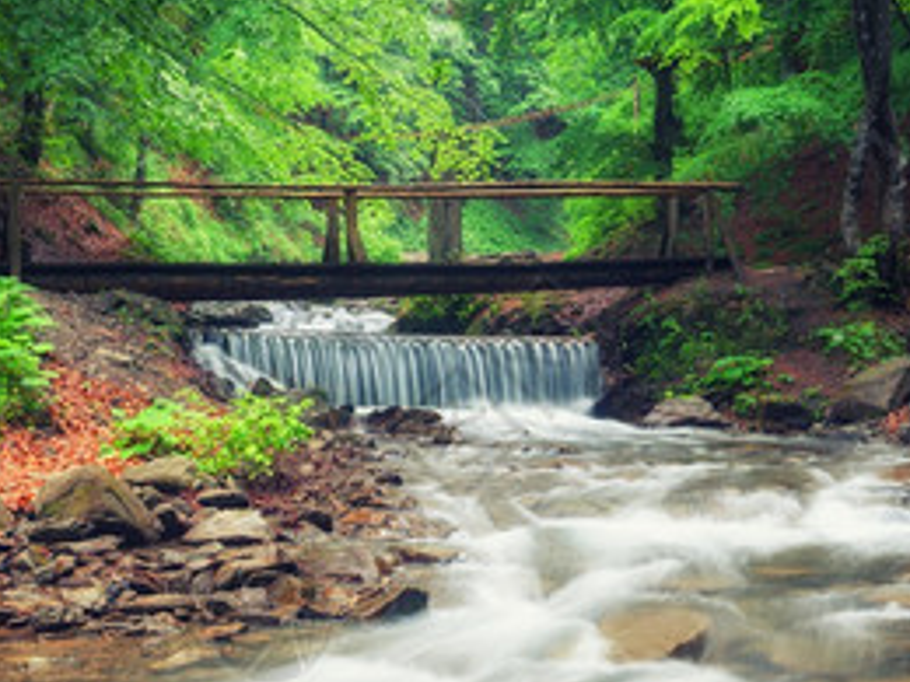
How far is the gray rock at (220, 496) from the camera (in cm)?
750.8
